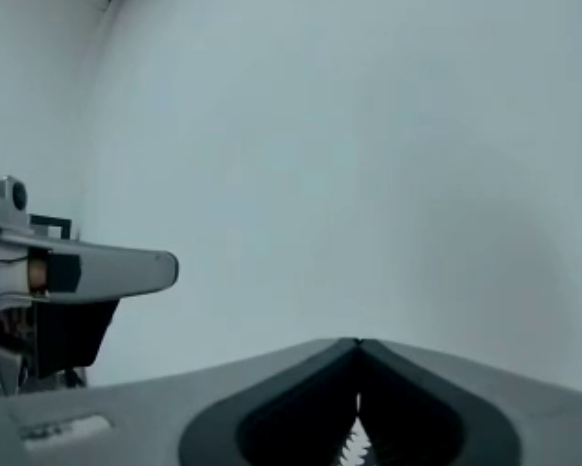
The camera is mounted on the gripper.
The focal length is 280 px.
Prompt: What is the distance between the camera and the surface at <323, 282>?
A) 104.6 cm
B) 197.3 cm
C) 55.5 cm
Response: C

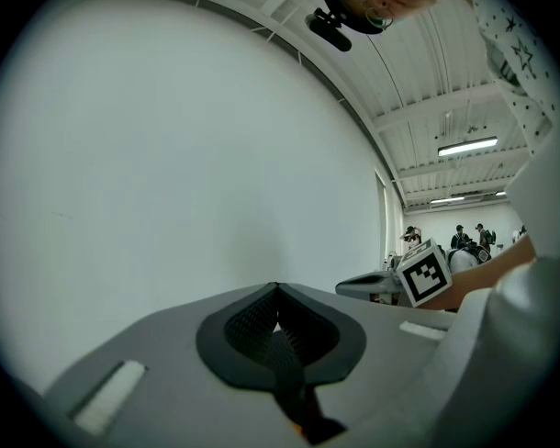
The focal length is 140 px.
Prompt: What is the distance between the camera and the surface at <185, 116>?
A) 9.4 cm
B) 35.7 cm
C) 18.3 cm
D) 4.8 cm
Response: B

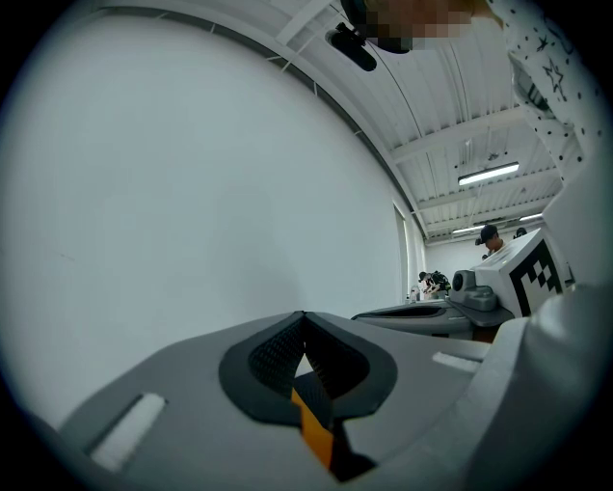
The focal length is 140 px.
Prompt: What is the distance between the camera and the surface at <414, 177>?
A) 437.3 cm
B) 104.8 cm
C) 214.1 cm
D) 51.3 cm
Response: C

